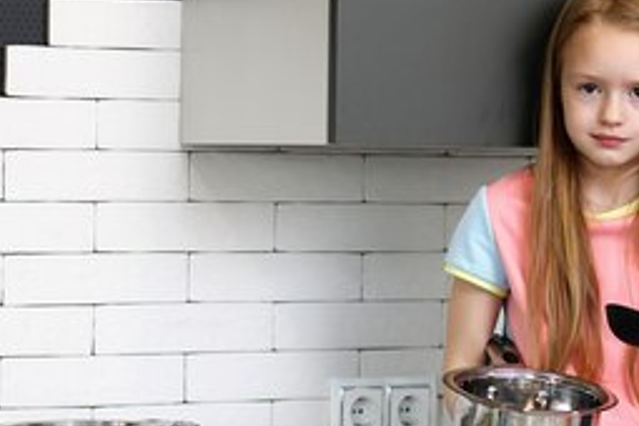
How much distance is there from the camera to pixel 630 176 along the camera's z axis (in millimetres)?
3406

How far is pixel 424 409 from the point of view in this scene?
12.4ft

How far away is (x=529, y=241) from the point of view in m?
3.37

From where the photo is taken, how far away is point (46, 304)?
3516 mm

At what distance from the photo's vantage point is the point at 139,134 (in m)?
3.57

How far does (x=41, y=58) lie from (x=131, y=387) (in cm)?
49

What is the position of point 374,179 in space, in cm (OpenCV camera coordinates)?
(8, -5, 375)

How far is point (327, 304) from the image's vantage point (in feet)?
12.2

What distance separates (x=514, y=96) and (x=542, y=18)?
0.36 ft

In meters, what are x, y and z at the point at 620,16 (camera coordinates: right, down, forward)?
(0.39, -0.26, 3.27)

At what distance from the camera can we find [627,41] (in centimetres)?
327

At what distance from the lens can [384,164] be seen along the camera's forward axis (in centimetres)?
376

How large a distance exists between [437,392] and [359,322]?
167 millimetres

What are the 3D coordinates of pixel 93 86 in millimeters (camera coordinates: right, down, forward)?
(-318, -179, 3540)

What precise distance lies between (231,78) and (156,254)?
0.99 feet

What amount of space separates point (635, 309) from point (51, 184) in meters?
0.83

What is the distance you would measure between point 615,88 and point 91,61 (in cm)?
76

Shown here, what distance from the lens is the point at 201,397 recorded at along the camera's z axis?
143 inches
